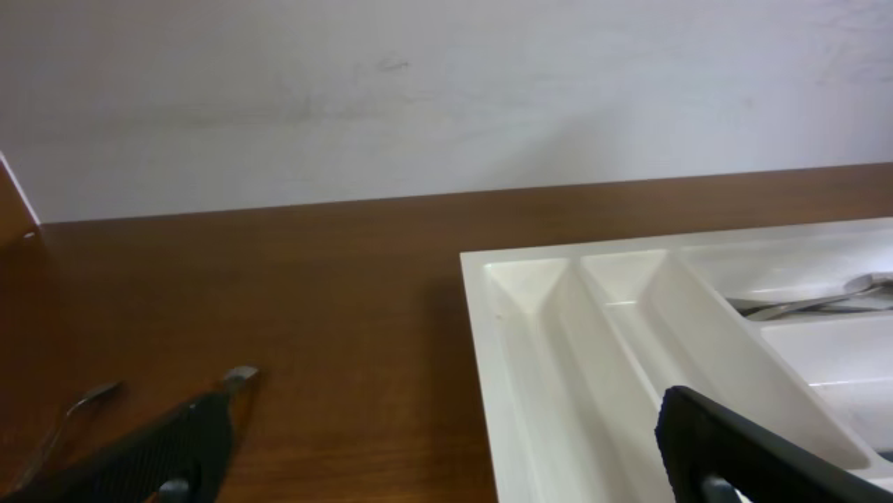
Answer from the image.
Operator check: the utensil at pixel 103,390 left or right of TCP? left
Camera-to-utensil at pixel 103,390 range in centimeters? 33.4 centimeters
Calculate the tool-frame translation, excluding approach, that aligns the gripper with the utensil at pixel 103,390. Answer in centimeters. left by 25.6 centimeters, down by 16.7 centimeters
